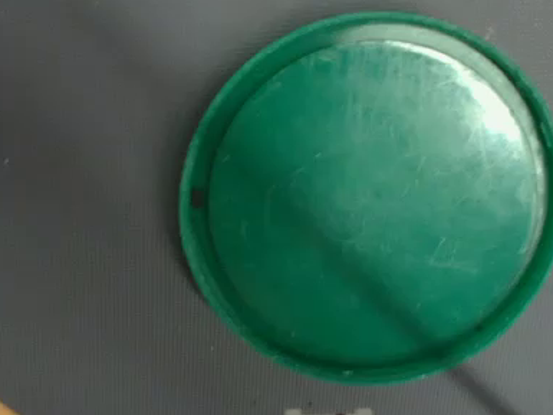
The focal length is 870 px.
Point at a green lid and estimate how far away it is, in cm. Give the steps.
Pixel: (375, 194)
Edges: (280, 361), (468, 33)
Span in the image = sqrt((468 - 280)^2 + (361 - 33)^2) = 378 px
Actual span: about 8.5 cm
Depth = focal length * actual span / span in the image = 870 * 8.5 / 378 = 19.6 cm
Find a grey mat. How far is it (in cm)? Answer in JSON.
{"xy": [19, 142], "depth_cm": 19.4}
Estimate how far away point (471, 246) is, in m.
0.201
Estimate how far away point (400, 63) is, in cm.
18.6
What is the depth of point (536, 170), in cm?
19.5
